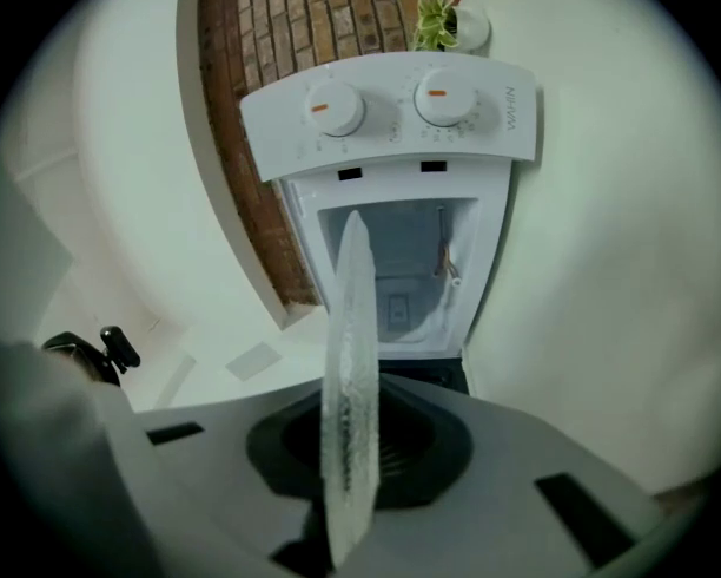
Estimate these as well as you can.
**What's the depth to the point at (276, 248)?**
25.9 inches

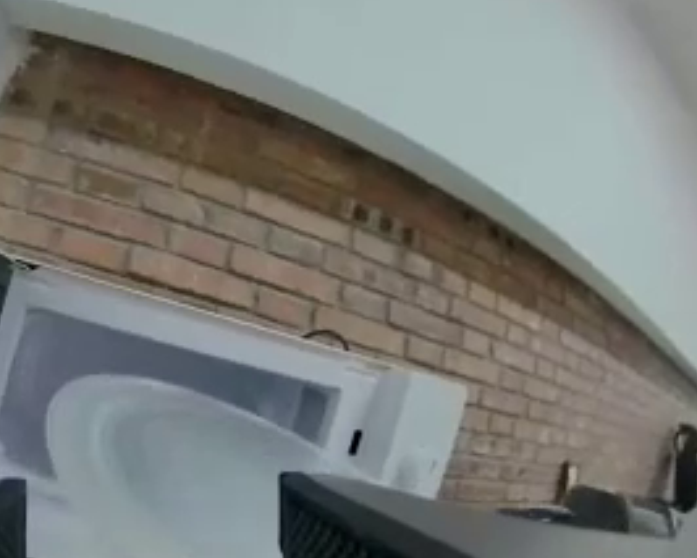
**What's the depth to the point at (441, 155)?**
31.5 inches

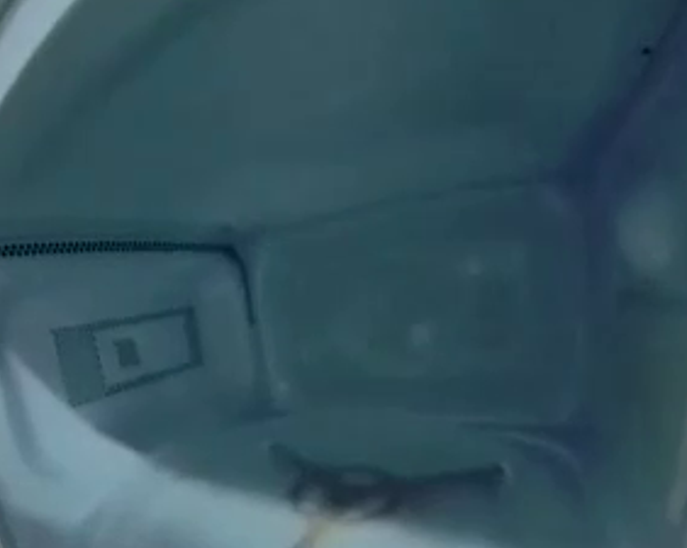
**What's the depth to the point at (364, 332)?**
12.8 inches

